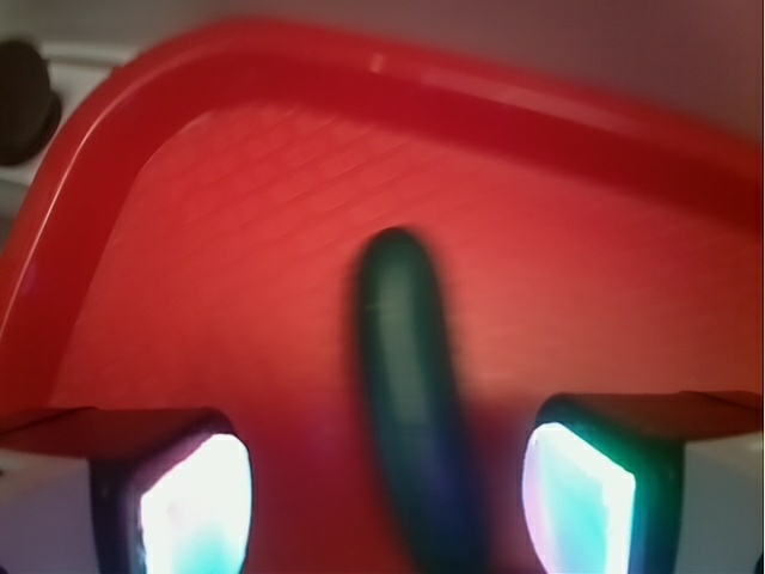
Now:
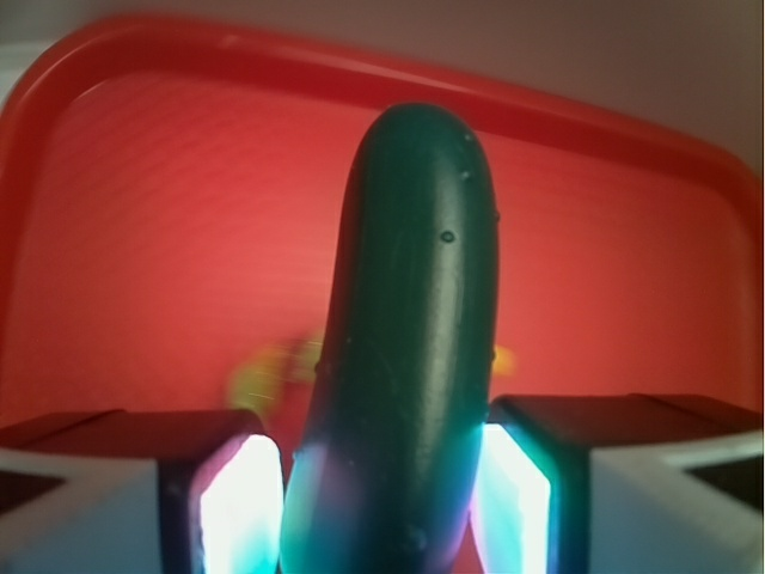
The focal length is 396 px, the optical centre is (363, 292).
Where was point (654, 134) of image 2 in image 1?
out of view
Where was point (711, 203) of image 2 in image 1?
out of view
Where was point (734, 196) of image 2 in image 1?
out of view
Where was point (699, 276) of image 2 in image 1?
out of view
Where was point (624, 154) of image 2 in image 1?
out of view
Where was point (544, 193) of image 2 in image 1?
out of view
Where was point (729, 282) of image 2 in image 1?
out of view
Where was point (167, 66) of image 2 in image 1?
[444, 68]
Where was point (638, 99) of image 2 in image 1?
out of view
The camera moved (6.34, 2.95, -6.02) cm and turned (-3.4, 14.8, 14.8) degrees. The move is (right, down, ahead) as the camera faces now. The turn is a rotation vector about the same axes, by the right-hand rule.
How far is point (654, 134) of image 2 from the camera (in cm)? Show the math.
Match in image 1: out of view, so can't triangulate
Estimated depth ≈ 20.8 cm
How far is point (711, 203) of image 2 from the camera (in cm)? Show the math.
Match in image 1: out of view, so can't triangulate
Estimated depth ≈ 22.4 cm
